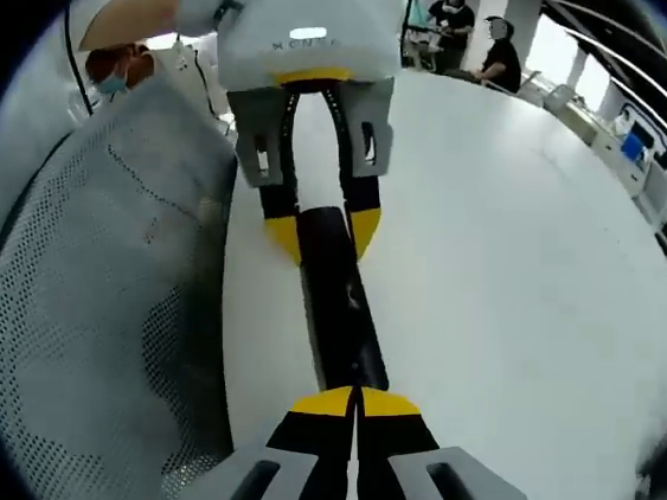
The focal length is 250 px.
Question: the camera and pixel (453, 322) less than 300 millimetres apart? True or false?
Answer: true

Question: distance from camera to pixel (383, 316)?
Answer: ~171 millimetres

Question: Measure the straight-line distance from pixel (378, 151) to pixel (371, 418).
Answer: ~134 millimetres

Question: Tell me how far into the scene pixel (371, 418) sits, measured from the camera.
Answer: ~71 millimetres

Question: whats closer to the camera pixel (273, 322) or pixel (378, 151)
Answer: pixel (378, 151)

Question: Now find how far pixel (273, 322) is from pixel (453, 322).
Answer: ~132 millimetres

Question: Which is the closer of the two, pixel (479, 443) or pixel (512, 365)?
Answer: pixel (479, 443)

